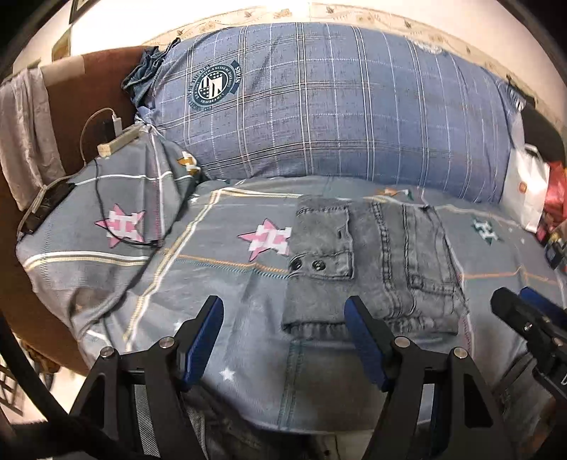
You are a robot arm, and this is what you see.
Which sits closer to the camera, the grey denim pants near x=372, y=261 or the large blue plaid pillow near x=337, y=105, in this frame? The grey denim pants
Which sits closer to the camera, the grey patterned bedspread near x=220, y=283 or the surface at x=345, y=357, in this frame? The surface at x=345, y=357
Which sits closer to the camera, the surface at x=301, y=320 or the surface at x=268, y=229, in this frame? The surface at x=301, y=320
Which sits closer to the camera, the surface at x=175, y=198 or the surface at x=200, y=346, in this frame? The surface at x=200, y=346
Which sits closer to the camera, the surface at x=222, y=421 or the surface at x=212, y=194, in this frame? The surface at x=222, y=421
